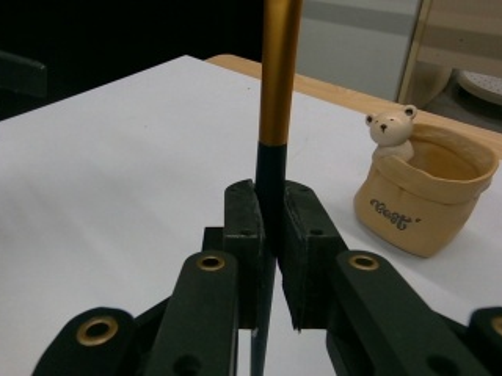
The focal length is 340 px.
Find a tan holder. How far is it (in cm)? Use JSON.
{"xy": [418, 193], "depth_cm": 22.8}
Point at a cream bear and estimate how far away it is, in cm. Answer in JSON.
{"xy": [389, 124], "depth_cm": 22.7}
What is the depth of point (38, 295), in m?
0.255
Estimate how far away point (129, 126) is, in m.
0.454
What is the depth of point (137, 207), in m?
0.327
